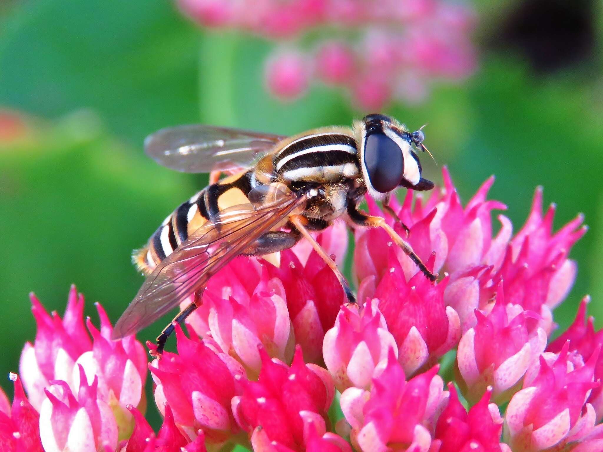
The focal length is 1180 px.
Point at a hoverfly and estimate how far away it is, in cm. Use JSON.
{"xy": [265, 203], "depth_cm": 4.9}
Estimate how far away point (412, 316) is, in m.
0.05
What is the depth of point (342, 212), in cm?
5.1
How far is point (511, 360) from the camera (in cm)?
4.6
